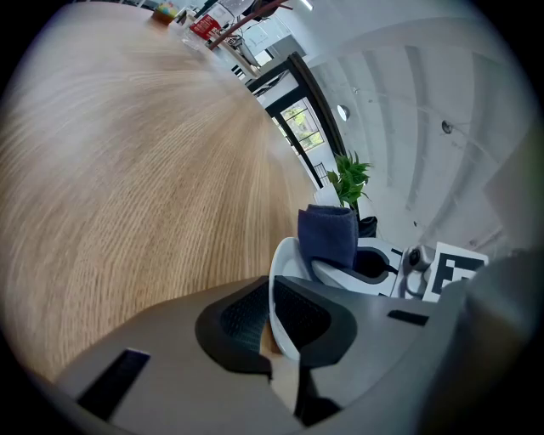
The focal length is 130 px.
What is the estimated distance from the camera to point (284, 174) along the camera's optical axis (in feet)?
0.95

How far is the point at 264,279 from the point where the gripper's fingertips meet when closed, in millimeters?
15

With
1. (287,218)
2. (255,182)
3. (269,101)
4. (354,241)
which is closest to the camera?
(354,241)

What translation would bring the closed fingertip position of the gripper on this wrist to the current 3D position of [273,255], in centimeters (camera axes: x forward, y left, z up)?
(3.5, 0.5, 0.6)

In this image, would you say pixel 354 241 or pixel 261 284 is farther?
pixel 354 241

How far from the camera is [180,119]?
0.09 metres

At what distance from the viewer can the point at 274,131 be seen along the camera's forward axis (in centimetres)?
38.6

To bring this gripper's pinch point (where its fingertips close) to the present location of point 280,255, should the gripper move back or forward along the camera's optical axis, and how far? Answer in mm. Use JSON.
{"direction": "forward", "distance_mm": 28}

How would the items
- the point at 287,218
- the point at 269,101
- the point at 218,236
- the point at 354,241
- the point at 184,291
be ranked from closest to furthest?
the point at 184,291, the point at 218,236, the point at 354,241, the point at 287,218, the point at 269,101

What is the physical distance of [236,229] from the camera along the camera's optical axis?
110 millimetres

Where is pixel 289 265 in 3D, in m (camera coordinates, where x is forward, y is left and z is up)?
(0.149, -0.023, -0.062)

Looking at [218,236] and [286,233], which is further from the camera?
[286,233]

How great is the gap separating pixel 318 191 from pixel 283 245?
47.5 cm

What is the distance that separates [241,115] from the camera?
0.21 meters

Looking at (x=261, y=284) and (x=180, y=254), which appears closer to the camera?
(x=180, y=254)

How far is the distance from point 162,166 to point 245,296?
0.10 metres

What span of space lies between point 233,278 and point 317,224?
0.10 m

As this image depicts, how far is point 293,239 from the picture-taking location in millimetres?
163

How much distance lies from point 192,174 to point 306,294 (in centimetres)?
11.9

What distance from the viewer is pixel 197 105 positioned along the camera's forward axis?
4.49 inches

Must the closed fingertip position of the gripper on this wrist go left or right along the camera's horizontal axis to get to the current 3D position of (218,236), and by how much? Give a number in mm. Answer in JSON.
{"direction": "left", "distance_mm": 47}

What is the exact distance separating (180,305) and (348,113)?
4.73m

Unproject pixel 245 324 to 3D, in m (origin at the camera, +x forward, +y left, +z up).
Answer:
(0.066, 0.016, -0.069)

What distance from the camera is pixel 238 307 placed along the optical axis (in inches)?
2.55

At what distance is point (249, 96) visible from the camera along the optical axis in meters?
0.33

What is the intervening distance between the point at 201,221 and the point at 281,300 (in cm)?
8.7

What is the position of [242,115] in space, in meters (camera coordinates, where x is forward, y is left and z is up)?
(0.213, 0.055, 0.196)
